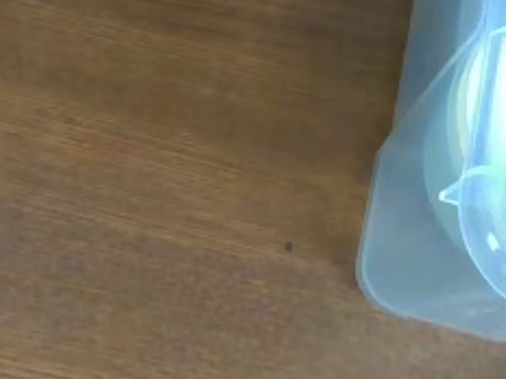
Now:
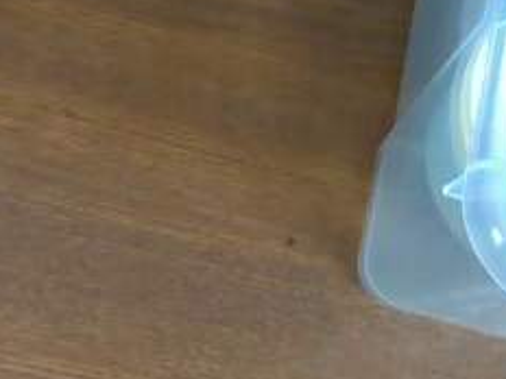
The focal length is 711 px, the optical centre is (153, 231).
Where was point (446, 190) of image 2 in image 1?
[442, 196]
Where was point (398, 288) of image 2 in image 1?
[396, 293]
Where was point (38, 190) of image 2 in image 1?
[37, 195]
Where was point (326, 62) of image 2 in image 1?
[323, 67]
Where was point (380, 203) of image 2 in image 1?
[378, 208]
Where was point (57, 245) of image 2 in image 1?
[56, 249]
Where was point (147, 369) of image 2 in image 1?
[146, 373]
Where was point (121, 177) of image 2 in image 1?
[119, 182]
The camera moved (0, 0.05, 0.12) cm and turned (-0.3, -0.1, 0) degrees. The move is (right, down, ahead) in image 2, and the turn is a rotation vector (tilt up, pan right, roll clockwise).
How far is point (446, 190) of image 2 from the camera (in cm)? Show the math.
Match in image 1: (442, 196)
Lens distortion: small
With the camera's turn undone = (442, 196) rotated by (0.3, 0.1, 0) degrees = (444, 192)
Disparity in x = 444 - 446 = -2 px, too small to triangulate
Estimated depth ≈ 19.2 cm
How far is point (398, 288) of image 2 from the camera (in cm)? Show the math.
Match in image 1: (396, 293)
Lens distortion: small
With the camera's turn undone = (396, 293) rotated by (0.3, 0.1, 0) degrees = (397, 289)
Disparity in x = 397 - 398 = -1 px, too small to triangulate
Estimated depth ≈ 30.0 cm
